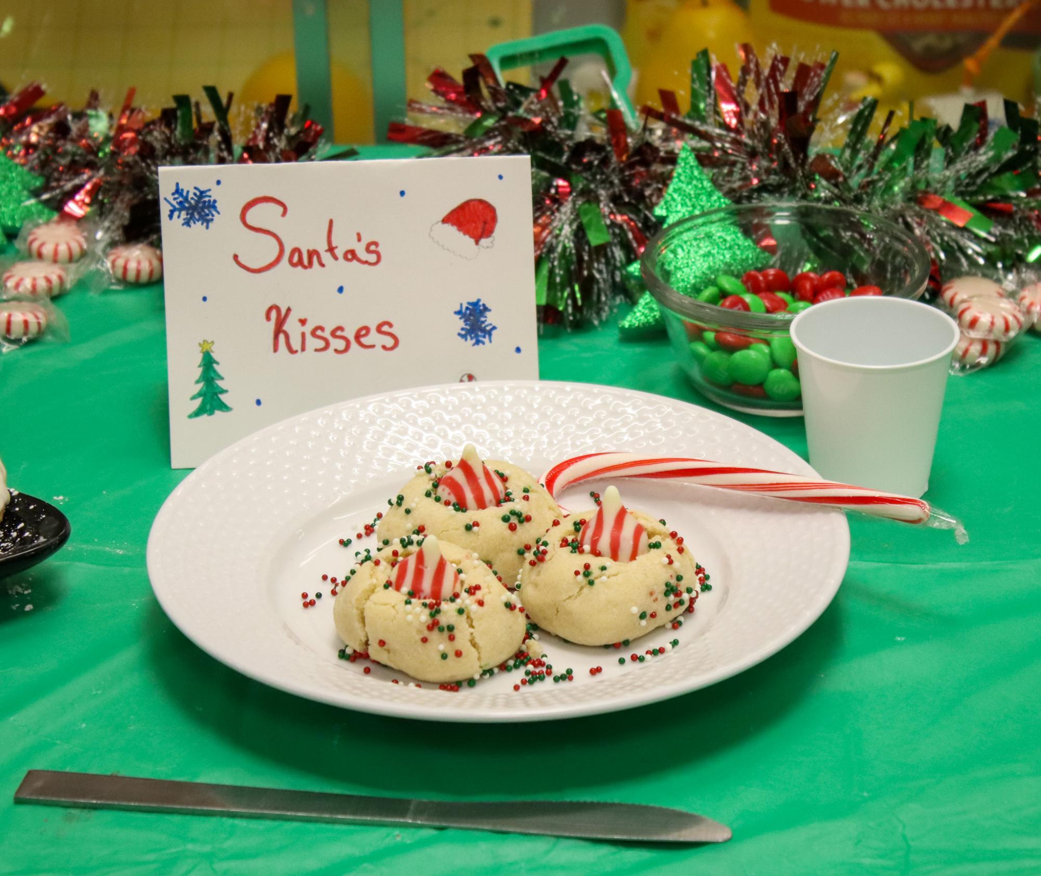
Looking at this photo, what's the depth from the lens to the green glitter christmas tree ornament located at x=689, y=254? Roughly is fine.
The depth is 709mm.
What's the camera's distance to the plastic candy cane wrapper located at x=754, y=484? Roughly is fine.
Roughly 576mm.
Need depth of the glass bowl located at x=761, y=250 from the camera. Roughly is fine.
That's 727mm.
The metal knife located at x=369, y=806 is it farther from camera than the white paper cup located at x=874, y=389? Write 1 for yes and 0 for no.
0
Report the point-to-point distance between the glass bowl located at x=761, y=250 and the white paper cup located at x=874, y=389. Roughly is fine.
Estimated: 163mm.
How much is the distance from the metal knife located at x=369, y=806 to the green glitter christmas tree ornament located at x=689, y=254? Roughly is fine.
308mm or so.
